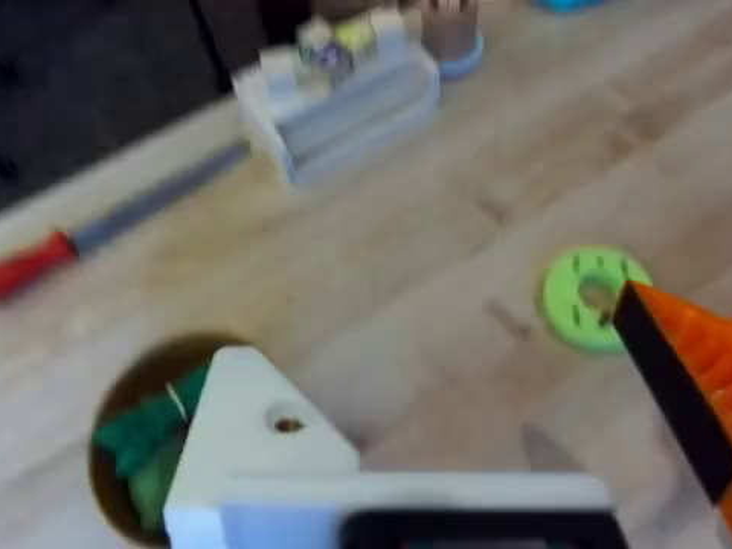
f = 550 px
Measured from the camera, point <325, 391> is 46.3 cm away.
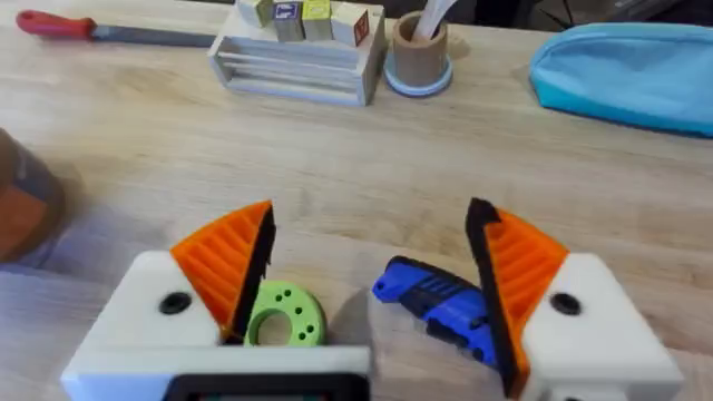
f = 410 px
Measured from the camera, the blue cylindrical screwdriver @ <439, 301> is 33.1 cm away.
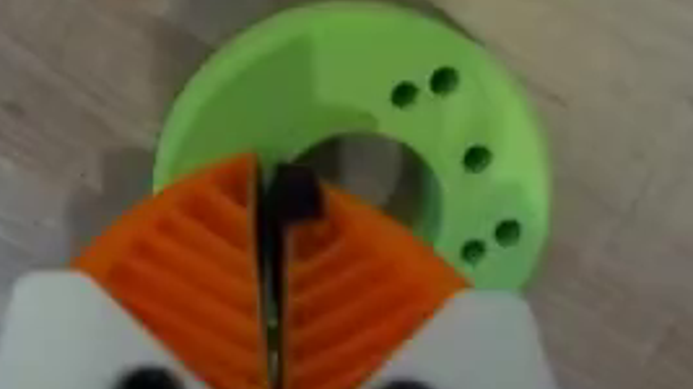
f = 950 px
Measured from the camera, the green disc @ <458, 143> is 19.8 cm away.
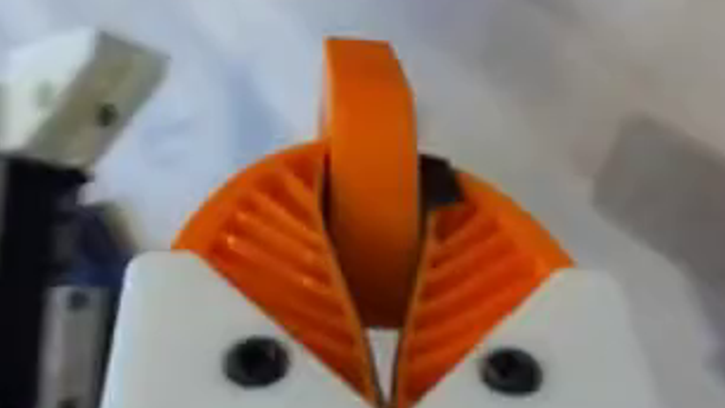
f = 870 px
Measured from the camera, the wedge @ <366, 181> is 18.0 cm away.
